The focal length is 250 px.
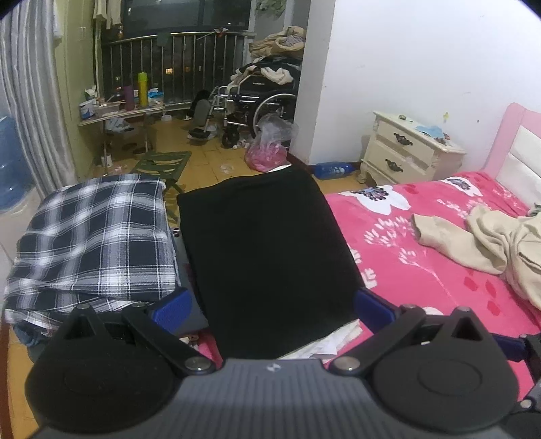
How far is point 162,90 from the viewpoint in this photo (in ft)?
7.687

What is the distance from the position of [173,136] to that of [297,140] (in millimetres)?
1189

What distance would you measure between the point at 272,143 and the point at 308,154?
0.259 meters

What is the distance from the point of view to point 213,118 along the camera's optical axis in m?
1.927

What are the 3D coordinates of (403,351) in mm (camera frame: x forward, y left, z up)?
(60, -37, -35)

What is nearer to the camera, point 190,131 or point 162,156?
point 162,156

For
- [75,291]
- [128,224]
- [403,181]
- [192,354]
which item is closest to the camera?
[192,354]

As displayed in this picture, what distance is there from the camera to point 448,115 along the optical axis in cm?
127.0

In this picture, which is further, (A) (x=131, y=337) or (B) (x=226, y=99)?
(B) (x=226, y=99)

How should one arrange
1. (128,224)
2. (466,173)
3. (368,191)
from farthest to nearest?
(466,173)
(368,191)
(128,224)

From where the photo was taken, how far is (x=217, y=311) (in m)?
0.293

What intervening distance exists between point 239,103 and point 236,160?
1.478 ft

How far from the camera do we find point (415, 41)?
3.862 ft

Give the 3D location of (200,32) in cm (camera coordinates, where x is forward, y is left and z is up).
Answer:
(201.7, 80.8, 217.6)

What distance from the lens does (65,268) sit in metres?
0.207

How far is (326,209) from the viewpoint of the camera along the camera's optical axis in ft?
1.308

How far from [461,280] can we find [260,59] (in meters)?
1.806

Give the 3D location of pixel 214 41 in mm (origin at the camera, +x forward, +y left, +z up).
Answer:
(2161, 665, 2130)

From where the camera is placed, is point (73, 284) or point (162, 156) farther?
point (162, 156)

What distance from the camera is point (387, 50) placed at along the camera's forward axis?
1225 mm

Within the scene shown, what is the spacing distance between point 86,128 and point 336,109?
170.0 cm

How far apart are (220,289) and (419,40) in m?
1.988

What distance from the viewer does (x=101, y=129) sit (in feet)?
5.247
